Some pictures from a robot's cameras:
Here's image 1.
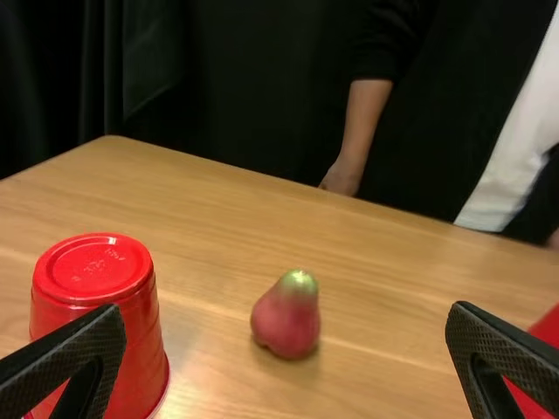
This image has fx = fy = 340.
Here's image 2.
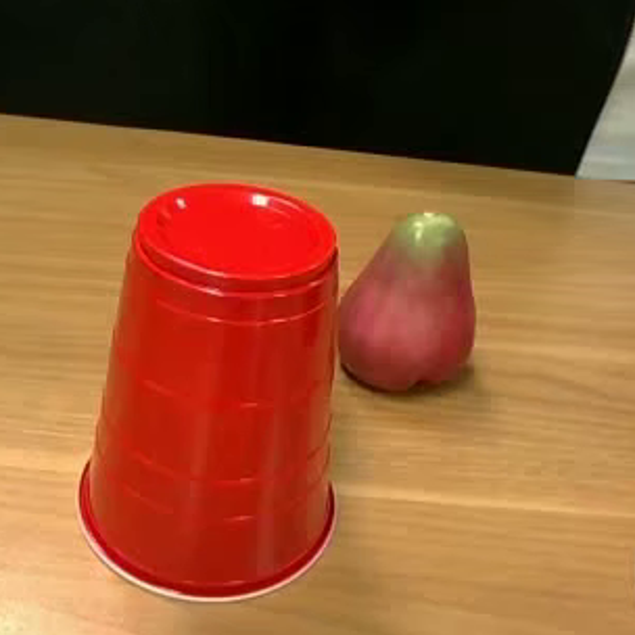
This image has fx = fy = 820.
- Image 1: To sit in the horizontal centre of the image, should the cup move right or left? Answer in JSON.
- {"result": "right"}
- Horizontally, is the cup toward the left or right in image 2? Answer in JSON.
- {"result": "left"}
